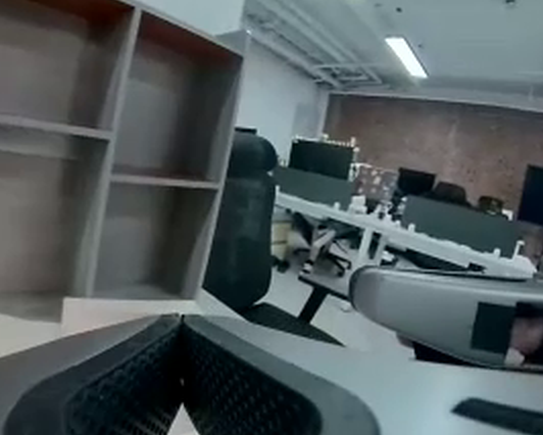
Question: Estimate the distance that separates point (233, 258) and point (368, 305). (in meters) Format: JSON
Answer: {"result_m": 1.08}

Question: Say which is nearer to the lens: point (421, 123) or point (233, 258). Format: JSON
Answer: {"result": "point (233, 258)"}

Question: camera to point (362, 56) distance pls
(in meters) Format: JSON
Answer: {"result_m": 4.14}

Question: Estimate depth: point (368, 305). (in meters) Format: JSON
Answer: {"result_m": 0.16}

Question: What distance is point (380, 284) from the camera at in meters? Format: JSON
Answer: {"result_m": 0.16}

